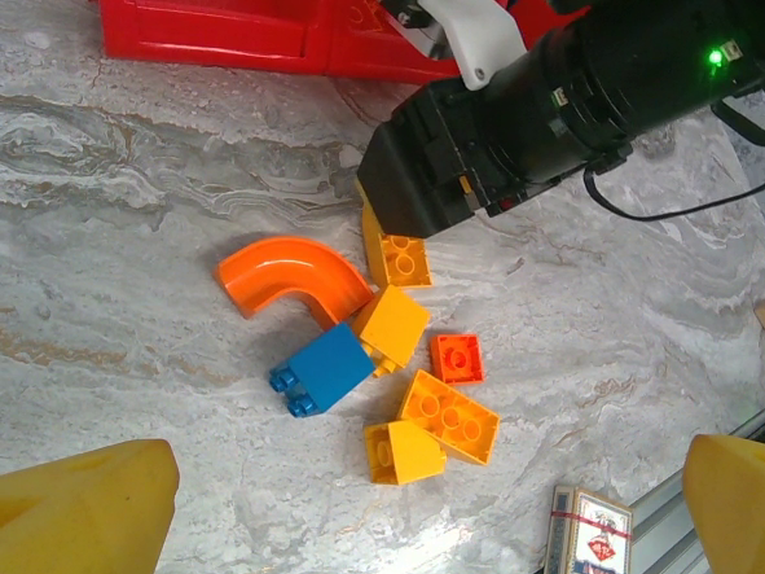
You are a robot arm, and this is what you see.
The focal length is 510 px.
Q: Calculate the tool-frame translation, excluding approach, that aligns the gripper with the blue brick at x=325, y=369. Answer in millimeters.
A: left: 51, down: 82
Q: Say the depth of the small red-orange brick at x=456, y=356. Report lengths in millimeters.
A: 331
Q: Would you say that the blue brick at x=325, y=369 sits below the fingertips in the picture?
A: no
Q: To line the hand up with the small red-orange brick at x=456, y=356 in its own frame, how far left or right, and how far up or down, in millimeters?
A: right: 20, down: 119
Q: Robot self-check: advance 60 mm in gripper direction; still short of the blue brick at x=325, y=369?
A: yes
